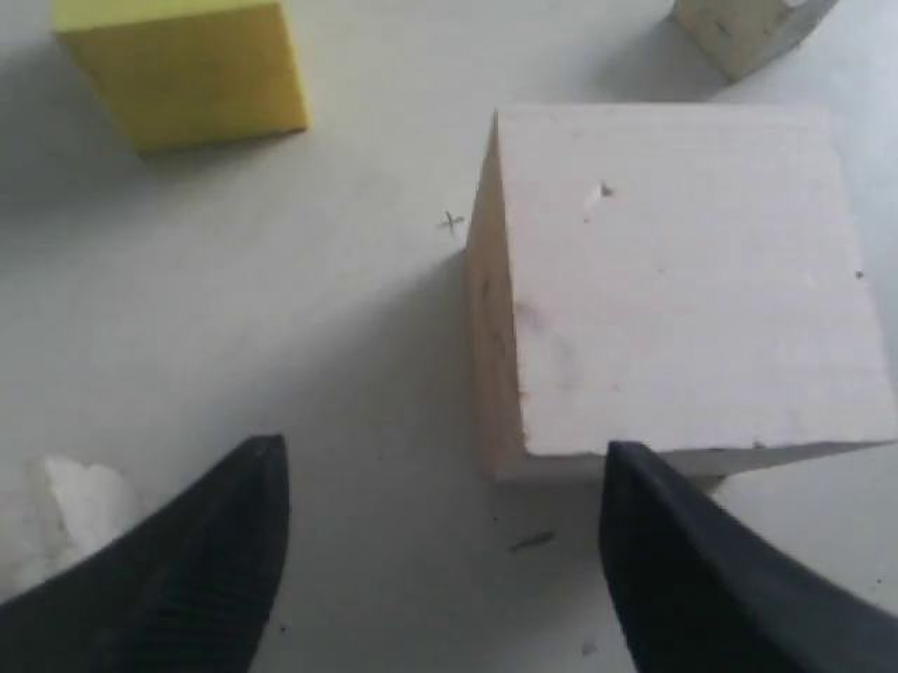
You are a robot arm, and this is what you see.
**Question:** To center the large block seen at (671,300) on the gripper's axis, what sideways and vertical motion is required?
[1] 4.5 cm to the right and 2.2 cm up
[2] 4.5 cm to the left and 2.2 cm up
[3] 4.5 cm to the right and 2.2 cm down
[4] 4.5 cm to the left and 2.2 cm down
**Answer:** 1

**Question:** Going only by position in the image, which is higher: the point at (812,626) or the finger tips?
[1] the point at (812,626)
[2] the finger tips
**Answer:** 2

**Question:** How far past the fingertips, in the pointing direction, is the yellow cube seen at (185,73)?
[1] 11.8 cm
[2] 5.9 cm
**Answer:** 1

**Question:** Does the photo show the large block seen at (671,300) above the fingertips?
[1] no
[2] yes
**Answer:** 2

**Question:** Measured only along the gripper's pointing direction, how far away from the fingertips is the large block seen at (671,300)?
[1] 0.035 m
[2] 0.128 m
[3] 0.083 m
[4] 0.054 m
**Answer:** 1

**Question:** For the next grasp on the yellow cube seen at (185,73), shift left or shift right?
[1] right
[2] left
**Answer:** 2

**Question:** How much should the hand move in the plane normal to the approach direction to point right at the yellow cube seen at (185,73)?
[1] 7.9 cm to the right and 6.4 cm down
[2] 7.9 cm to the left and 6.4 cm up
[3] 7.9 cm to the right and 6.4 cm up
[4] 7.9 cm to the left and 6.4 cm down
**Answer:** 2

